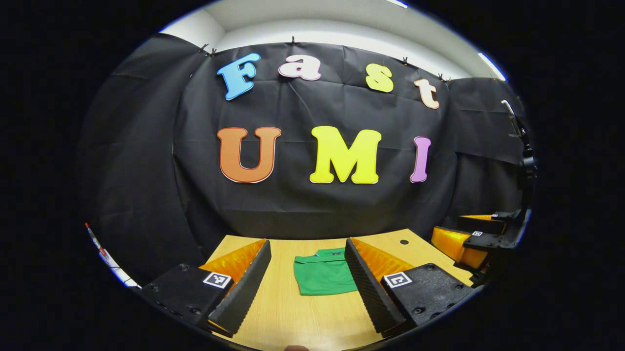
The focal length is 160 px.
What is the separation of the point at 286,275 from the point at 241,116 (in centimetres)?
80.7

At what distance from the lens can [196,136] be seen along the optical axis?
0.601 m

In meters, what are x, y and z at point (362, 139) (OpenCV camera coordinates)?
(0.246, -0.215, 0.690)

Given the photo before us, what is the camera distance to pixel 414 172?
0.726 m

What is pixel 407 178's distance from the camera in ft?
2.421

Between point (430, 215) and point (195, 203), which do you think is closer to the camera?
point (195, 203)

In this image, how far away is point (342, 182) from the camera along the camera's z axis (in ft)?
2.345

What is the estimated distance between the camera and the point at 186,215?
0.624 meters

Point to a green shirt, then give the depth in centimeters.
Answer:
(322, 274), 48.9 centimeters

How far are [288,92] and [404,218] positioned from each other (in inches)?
39.37

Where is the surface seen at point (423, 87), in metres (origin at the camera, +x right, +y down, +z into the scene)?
(0.709, -0.654, 0.623)

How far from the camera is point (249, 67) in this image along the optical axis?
0.585m

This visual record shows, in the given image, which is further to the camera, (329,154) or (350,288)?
(329,154)

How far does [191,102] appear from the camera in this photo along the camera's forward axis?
56.2 centimetres

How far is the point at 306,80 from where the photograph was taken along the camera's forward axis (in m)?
0.624

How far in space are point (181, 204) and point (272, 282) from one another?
2.052 feet

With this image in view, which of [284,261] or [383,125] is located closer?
[284,261]

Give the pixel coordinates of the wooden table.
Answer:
(313, 317)

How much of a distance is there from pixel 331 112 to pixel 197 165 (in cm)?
71.1
